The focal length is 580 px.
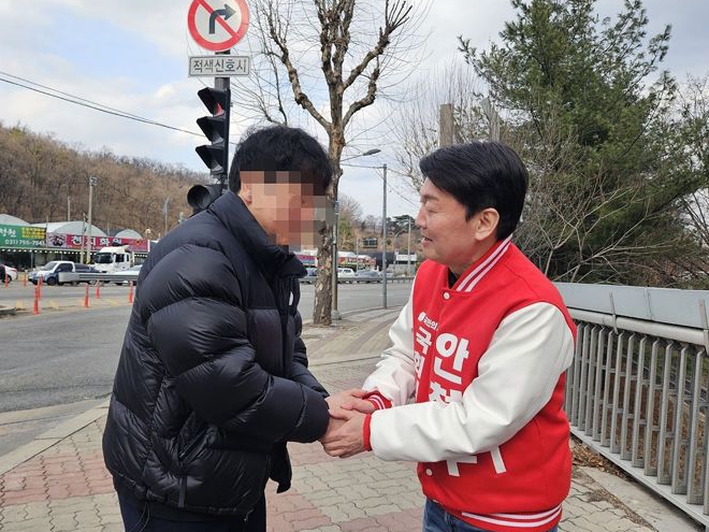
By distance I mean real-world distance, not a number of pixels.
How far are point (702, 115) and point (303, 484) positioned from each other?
8.03 metres

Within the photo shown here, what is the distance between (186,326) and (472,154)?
868 mm

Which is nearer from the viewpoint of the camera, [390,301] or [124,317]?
[124,317]

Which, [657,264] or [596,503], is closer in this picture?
[596,503]

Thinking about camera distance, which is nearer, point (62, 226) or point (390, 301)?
point (390, 301)

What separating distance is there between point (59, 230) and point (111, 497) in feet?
214

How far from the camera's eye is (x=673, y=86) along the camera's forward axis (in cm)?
918

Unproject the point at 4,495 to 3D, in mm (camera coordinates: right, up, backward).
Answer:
(-2291, -1506, -3667)

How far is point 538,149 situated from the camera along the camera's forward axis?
8953 mm

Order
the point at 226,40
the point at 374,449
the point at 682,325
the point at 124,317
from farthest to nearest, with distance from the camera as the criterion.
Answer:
1. the point at 124,317
2. the point at 226,40
3. the point at 682,325
4. the point at 374,449

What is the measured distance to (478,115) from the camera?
10958 millimetres

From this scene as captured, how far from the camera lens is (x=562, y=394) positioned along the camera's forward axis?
1534 mm

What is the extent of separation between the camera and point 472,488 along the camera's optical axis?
150 centimetres

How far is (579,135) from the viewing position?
8.79m

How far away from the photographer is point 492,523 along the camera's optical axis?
1.48 metres

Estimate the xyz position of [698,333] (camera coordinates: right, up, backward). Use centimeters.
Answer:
(179, -35, -312)

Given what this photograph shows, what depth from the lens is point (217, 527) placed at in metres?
1.68

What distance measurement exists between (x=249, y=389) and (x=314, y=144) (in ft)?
2.48

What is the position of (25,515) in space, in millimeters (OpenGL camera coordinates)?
(-1986, -1503, -3379)

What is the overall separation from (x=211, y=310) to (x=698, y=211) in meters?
10.1

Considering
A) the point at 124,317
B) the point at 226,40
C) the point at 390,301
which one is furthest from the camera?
the point at 390,301

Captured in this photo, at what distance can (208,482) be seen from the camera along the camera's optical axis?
5.15 feet

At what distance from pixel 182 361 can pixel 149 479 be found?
15.4 inches
